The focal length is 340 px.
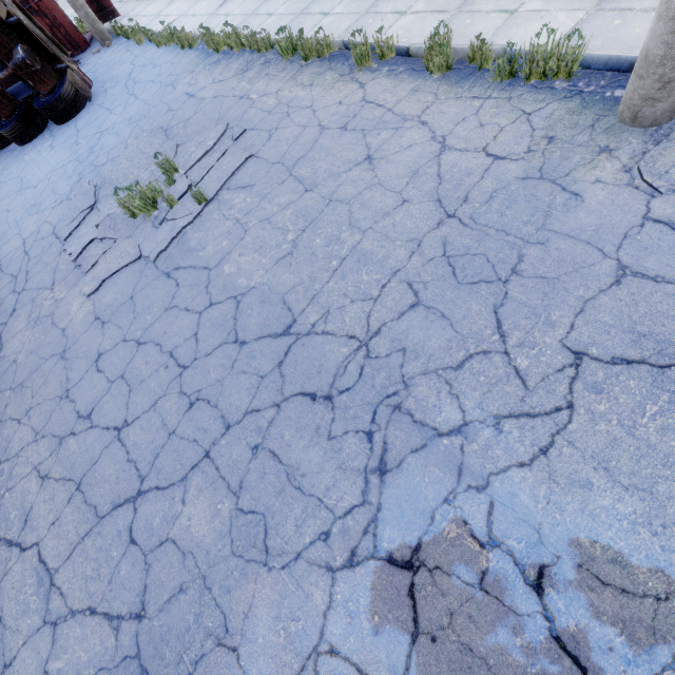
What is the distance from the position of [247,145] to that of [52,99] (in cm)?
791

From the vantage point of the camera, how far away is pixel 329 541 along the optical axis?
2588 mm

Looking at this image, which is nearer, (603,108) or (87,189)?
(603,108)

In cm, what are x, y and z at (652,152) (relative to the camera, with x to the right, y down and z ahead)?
(283, -166, 303)

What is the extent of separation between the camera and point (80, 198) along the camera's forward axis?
6918mm

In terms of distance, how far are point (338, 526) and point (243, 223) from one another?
13.0ft

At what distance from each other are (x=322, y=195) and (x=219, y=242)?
157cm

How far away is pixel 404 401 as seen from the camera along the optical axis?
2869mm

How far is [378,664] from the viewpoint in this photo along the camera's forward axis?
218 cm

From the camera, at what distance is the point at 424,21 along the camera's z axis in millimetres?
5496

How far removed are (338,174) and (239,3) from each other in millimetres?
8731

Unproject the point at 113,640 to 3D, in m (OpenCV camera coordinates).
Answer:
(-1.87, 2.53, 2.81)

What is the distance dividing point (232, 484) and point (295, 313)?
1.79m

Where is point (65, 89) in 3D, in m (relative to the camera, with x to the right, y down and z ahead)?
(-7.47, -6.84, 9.29)

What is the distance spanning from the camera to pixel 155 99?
811cm

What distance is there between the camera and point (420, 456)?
2.64 metres

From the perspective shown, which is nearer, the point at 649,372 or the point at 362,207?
the point at 649,372

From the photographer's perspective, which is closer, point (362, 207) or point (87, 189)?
point (362, 207)

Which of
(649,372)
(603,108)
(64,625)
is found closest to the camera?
(649,372)

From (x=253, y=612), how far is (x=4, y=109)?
14.2 m

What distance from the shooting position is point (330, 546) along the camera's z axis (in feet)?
8.43

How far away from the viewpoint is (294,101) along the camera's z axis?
5777 mm

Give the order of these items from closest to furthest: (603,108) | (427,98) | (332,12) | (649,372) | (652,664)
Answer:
(652,664) < (649,372) < (603,108) < (427,98) < (332,12)
